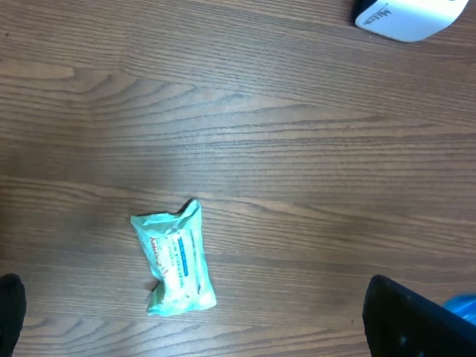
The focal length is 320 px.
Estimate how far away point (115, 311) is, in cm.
38.3
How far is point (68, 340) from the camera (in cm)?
38.1
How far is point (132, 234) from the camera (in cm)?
37.3
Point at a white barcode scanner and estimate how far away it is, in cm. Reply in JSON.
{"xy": [405, 20], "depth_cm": 34.1}
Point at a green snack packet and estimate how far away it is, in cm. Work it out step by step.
Position in the image: (170, 232)
Edge pixels: (165, 213), (183, 312)
Size in the image = sqrt((183 - 165)^2 + (312 - 213)^2) = 101 px
Real size ≈ 11.3 cm
Depth = focal length * real size / size in the image = 320 * 11.3 / 101 = 35.8 cm
